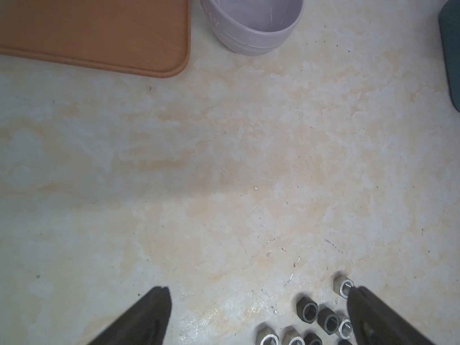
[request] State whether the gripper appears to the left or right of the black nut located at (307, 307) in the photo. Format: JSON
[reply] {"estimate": "left"}
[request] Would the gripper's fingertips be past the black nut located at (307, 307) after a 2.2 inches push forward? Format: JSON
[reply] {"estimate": false}
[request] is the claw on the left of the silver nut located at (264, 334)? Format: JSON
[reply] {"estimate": true}
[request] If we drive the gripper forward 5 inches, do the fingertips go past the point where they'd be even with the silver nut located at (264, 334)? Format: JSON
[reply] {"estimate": true}
